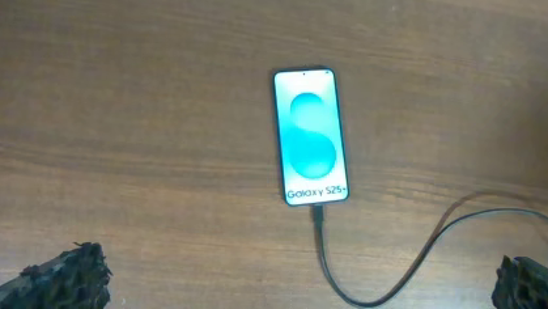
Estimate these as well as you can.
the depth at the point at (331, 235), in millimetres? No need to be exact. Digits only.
494
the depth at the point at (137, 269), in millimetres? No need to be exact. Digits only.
470
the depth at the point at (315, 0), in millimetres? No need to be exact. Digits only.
529
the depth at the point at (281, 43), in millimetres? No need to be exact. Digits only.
517
